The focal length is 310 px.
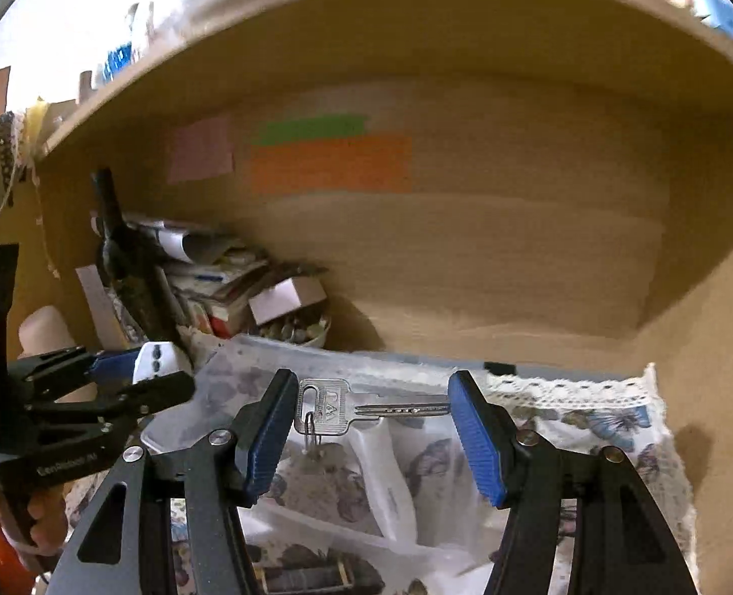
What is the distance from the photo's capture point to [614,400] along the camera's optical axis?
0.835 ft

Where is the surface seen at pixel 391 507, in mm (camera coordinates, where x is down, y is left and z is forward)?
(156, -18, 193)

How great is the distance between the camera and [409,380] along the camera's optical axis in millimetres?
338

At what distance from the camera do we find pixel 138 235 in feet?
0.940

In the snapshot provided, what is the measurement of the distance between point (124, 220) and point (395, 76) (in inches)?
13.57

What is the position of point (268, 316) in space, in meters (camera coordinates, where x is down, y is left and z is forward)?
(0.023, 0.118, 0.363)

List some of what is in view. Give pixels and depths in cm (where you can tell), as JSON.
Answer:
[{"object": "watch strap", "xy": [308, 578]}, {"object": "silver key", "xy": [328, 405]}, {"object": "adapter", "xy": [153, 363], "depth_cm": 15.9}]

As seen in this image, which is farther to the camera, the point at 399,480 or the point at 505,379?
the point at 505,379

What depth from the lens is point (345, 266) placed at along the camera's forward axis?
1.289 ft

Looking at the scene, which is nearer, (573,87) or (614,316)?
(573,87)

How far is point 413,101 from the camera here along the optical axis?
0.897 feet

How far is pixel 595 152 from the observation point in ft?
0.762

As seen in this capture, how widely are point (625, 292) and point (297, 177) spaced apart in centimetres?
43.1

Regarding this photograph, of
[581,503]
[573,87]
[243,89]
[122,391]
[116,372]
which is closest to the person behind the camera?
[581,503]

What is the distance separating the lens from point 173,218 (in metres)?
0.443

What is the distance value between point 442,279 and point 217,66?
416 mm

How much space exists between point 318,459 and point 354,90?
14.82 inches

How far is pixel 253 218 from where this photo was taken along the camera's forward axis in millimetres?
398
